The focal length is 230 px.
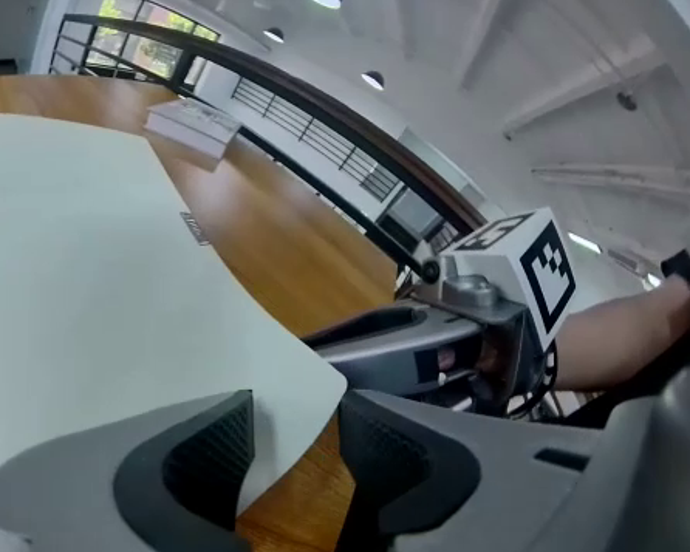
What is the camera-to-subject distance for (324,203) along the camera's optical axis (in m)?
0.564

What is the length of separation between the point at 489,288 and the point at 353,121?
0.639 m

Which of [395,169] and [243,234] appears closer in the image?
[243,234]

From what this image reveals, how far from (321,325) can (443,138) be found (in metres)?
6.575

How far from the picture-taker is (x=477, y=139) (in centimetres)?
478.0

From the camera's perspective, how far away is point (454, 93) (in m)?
4.149

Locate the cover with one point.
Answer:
(25, 274)

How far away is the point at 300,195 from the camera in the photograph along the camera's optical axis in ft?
1.665

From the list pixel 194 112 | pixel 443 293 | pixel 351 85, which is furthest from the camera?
pixel 351 85

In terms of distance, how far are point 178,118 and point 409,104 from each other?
6.318m

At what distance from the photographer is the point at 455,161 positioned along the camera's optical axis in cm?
558.1

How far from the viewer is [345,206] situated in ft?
2.322

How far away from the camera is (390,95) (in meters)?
4.954

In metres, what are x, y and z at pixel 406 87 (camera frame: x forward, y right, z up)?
(4.618, 1.586, 4.343)

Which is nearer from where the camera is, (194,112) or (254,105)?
(194,112)

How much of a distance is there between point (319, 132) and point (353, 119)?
640.9cm

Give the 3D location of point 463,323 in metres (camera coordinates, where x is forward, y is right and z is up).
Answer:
(0.128, 0.067, -0.027)

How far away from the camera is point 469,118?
4.464 metres
